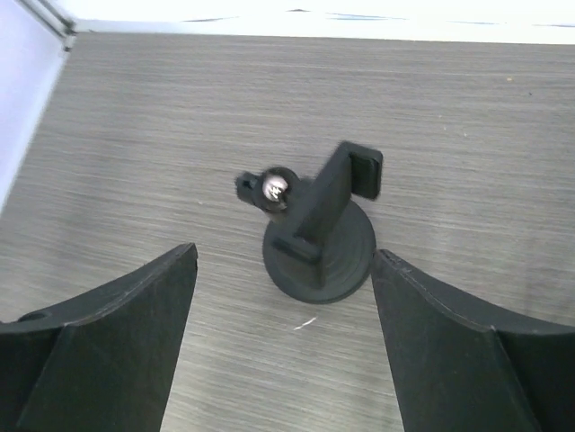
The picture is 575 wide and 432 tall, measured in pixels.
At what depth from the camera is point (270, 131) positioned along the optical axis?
40.1 cm

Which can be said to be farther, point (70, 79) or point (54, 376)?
point (70, 79)

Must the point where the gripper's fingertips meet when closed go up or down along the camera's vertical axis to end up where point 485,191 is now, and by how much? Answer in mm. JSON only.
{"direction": "up", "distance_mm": 41}

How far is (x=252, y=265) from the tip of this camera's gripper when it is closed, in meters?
0.219

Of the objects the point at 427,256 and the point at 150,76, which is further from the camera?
the point at 150,76

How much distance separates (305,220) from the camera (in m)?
0.161

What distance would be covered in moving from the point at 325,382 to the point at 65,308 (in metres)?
0.282

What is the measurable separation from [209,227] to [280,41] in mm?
244

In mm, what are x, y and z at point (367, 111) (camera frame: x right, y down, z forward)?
(85, -114, 382)

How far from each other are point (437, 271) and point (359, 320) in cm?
8.5

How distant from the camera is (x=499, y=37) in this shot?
0.384 metres

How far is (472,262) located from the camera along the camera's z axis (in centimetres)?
31.9

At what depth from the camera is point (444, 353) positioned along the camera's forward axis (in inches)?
3.20

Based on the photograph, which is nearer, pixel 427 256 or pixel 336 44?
pixel 427 256

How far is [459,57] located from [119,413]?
0.428 metres

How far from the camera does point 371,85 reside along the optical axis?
39.0cm

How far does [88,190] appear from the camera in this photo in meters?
0.434

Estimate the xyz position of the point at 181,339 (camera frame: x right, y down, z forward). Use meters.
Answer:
(-0.041, 0.047, 0.134)

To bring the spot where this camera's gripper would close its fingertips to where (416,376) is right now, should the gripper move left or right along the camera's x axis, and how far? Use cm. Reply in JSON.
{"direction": "right", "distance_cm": 3.9}

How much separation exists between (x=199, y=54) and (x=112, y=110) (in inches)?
5.33

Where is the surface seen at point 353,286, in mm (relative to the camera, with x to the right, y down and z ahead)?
(59, 65, 324)

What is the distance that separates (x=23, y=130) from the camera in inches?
19.37

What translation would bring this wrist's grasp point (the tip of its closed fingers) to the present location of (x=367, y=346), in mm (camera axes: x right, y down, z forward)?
(74, 100, 170)

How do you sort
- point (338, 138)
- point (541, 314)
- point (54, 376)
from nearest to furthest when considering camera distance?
point (54, 376) < point (541, 314) < point (338, 138)

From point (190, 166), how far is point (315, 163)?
148 millimetres

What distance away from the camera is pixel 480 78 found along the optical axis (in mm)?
364

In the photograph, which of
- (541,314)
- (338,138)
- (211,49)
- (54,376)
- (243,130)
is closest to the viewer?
(54,376)
